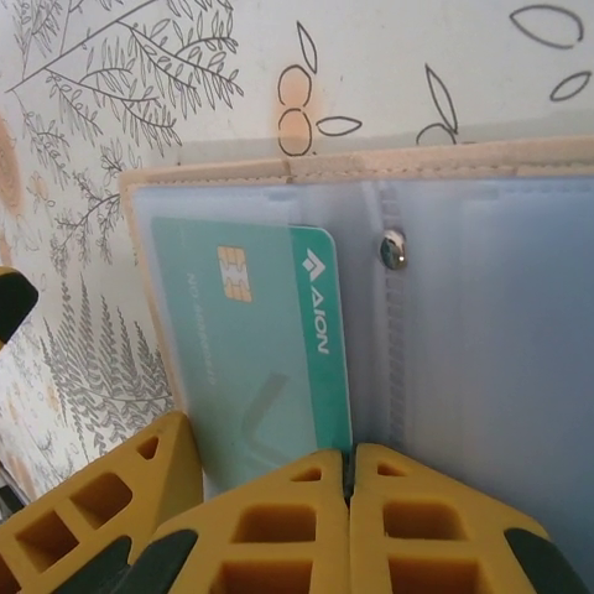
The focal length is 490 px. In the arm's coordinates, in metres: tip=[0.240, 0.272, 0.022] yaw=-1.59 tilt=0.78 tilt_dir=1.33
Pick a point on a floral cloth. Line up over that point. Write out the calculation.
Floral cloth: pixel (74, 92)
Going straight down, the gripper lands at: (386, 448)
Offset right in the picture: about -0.122 m
Offset up in the picture: about 0.077 m
Picture right, in the arm's axes = (cos(yaw), sin(yaw)) = (cos(-1.59), sin(-1.59)) = (-0.019, -1.000)
Picture up, in the arm's axes = (-sin(yaw), cos(yaw)) = (1.000, -0.019)
Move = offset right * picture right + offset up * picture up = -0.122 * (-0.019, -1.000) + 0.077 * (1.000, -0.019) = (0.079, 0.121) m
Goal = tip + move = (0.240, 0.272) + (0.079, 0.121) = (0.319, 0.393) m
Distance to move = sqrt(0.079^2 + 0.121^2) = 0.145 m
Lined up before moving (within 0.02 m)? 0.145 >= 0.02, so no
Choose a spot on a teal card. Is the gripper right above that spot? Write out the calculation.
Teal card: pixel (250, 290)
Going straight down, the gripper lands at: (386, 448)
Offset right in the picture: about -0.030 m
Offset up in the picture: about 0.030 m
Picture right, in the arm's axes = (cos(yaw), sin(yaw)) = (cos(-1.59), sin(-1.59)) = (-0.019, -1.000)
Picture up, in the arm's axes = (-sin(yaw), cos(yaw)) = (1.000, -0.019)
Move = offset right * picture right + offset up * picture up = -0.030 * (-0.019, -1.000) + 0.030 * (1.000, -0.019) = (0.031, 0.029) m
Goal = tip + move = (0.240, 0.272) + (0.031, 0.029) = (0.271, 0.301) m
Distance to move = sqrt(0.031^2 + 0.029^2) = 0.042 m
Lined up (within 0.02 m)? 0.042 >= 0.02, so no
